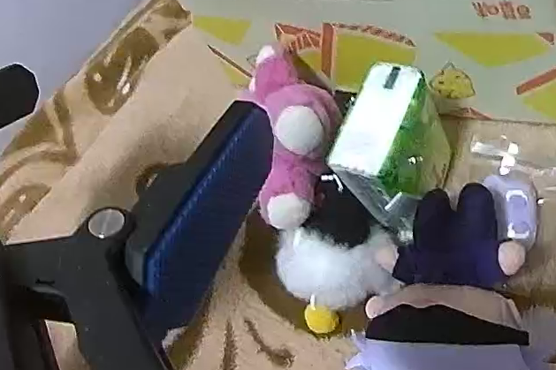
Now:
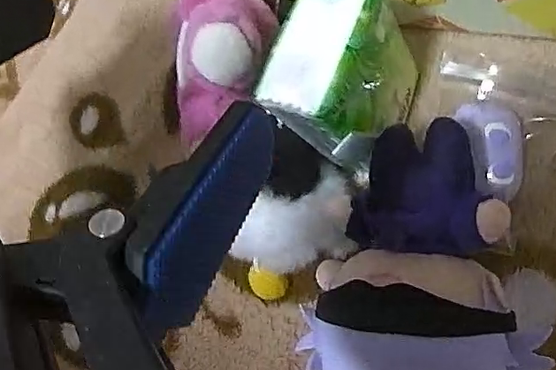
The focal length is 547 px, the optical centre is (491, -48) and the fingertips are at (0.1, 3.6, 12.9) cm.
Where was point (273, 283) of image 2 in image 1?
[326, 318]
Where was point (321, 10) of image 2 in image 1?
[378, 98]
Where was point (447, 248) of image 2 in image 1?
[475, 282]
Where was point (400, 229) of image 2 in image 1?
[437, 266]
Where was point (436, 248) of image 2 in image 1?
[466, 281]
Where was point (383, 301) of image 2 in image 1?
[423, 319]
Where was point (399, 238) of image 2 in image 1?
[436, 274]
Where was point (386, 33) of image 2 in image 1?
[429, 119]
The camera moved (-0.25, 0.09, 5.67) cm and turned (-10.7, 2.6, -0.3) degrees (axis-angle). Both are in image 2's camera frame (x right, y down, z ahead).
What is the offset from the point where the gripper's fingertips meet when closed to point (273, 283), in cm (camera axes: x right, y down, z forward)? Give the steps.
In image 1: (326, 318)
Lens distortion: too large to triangulate
Estimated depth ≈ 17.5 cm
Right of the camera ≈ -8.6 cm
Down from the camera ≈ 13.1 cm
Offset = (right, down, depth) − fingertips = (-8.6, 13.1, 17.5) − (0.1, 3.6, 12.9) = (-8.7, 9.5, 4.6) cm
If I closed now, would that point be between the fingertips? no
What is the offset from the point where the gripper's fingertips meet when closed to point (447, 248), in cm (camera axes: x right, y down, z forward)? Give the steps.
In image 1: (475, 282)
Lens distortion: too large to triangulate
Estimated depth ≈ 15.0 cm
Right of the camera ≈ -1.3 cm
Down from the camera ≈ 9.1 cm
Offset = (right, down, depth) − fingertips = (-1.3, 9.1, 15.0) − (0.1, 3.6, 12.9) = (-1.4, 5.5, 2.1) cm
If I closed now, would that point be between the fingertips? no
